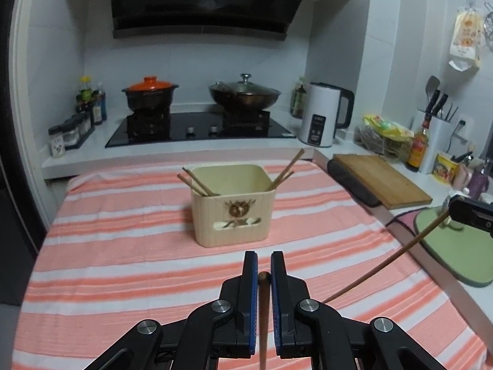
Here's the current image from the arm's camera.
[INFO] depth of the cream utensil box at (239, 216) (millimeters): 455
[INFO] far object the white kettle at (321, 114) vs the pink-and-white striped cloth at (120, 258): white kettle
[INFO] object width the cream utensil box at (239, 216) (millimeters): 157
